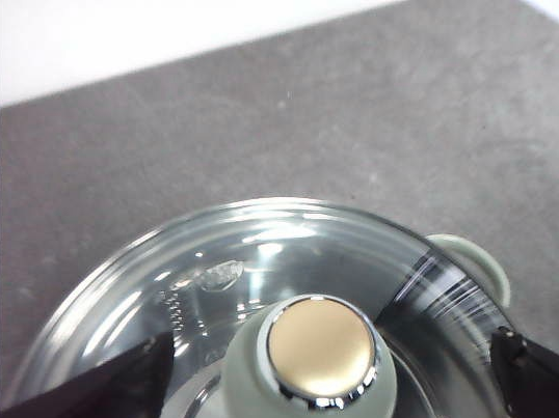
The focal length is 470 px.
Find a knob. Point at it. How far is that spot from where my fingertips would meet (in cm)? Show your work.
Where the fingertips would meet: at (334, 344), depth ≈ 13.3 cm
Knob: at (312, 388), depth ≈ 17.2 cm
Ahead = object depth − fingertip depth = 17.2 − 13.3 = 3.9 cm
Right of the fingertips ≈ -0.8 cm
Down from the fingertips ≈ 2.4 cm
Straight-line distance = √(ahead² + right² + down²) = √(3.9² + (-0.8)² + 2.4²) = 4.6 cm
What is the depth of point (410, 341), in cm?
29.1
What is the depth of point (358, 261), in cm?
28.8
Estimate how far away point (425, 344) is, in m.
0.286
